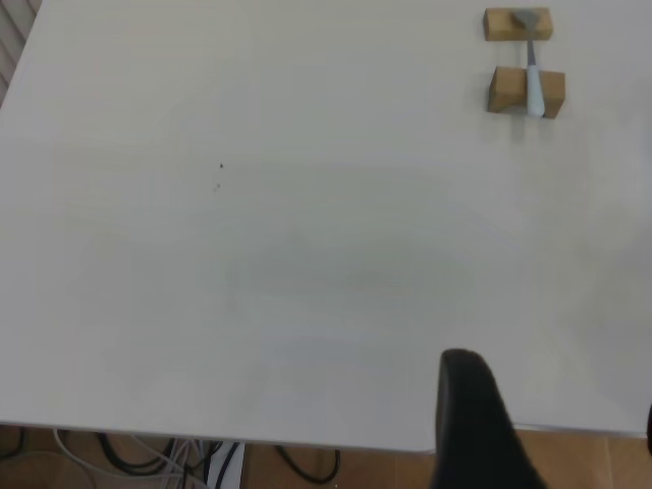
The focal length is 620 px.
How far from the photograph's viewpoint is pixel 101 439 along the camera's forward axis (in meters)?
1.523

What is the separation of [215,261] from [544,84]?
0.324 meters

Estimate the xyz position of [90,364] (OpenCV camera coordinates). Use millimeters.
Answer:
(-186, 86, 482)

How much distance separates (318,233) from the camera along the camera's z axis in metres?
0.527

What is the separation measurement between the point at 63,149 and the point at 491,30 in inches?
16.41

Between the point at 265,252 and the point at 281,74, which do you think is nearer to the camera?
the point at 265,252

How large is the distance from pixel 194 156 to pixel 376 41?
0.216 m

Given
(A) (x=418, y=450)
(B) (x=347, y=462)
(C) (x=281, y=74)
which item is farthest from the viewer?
(B) (x=347, y=462)

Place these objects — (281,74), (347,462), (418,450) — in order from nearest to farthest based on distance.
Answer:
(418,450), (281,74), (347,462)

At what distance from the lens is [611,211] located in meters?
0.531

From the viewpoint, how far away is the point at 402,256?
1.694ft

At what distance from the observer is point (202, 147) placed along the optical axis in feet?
1.867

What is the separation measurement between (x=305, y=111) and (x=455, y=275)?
0.693ft

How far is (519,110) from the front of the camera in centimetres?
57.6

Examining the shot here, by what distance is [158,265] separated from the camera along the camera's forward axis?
517mm

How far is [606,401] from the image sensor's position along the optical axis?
46.1 centimetres

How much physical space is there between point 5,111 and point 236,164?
0.753 ft

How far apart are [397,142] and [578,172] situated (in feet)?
0.521

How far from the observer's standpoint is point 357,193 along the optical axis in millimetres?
544

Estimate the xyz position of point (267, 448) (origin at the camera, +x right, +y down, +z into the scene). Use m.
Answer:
(-0.152, 0.456, 1.452)

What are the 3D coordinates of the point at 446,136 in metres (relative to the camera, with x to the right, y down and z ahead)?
(0.103, -0.106, 0.569)

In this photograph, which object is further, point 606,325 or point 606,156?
point 606,156

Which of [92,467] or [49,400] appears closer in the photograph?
[49,400]
